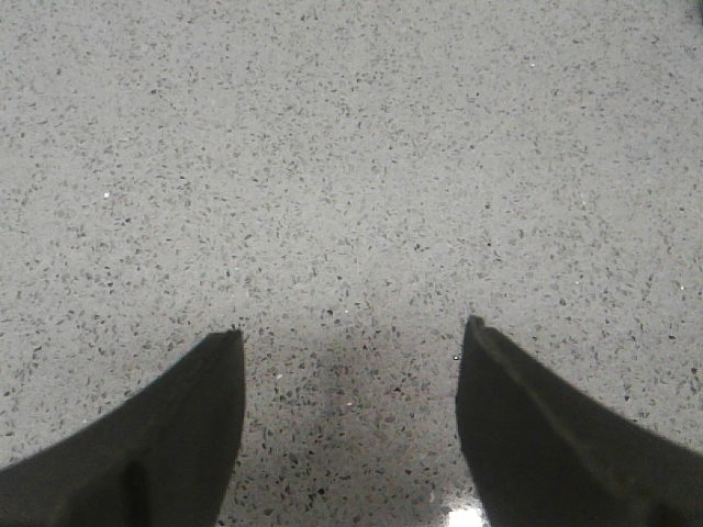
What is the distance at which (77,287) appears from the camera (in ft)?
0.76

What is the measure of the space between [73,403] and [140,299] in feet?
0.15

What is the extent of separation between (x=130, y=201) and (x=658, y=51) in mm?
290

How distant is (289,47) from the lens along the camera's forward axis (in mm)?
286

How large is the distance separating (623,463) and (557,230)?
200mm

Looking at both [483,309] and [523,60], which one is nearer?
[483,309]

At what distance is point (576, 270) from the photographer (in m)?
0.25

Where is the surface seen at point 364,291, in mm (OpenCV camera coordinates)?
(5, 23, 237)

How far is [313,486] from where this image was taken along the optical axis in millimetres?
207

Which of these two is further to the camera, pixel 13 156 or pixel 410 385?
pixel 13 156

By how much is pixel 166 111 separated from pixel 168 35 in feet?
0.15

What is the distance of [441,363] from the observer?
0.23 metres

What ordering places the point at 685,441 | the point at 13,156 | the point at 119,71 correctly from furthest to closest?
the point at 119,71
the point at 13,156
the point at 685,441

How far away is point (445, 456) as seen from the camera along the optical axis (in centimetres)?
21.4

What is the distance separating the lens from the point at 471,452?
0.11m

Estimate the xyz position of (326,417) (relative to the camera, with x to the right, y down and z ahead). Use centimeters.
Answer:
(-1.0, 7.2, 21.6)

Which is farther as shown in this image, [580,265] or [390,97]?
[390,97]

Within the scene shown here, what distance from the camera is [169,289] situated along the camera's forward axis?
0.762 feet

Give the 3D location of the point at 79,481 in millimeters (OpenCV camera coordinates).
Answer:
(-32, 29, 64)

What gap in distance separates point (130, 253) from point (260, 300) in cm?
6.1

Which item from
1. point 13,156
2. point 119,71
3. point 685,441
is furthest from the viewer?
point 119,71

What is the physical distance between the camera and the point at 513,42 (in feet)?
0.97
